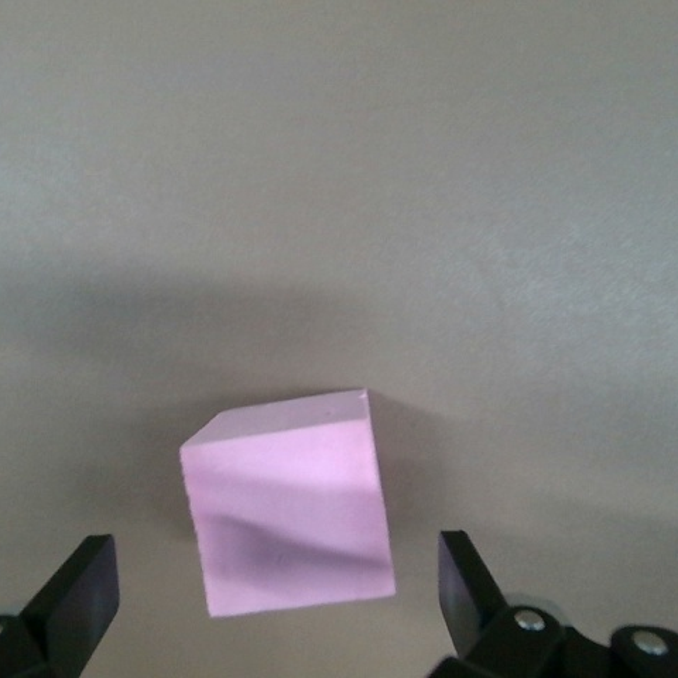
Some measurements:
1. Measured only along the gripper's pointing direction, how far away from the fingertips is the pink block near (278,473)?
Around 0.013 m to go.
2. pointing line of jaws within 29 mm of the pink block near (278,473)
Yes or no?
yes
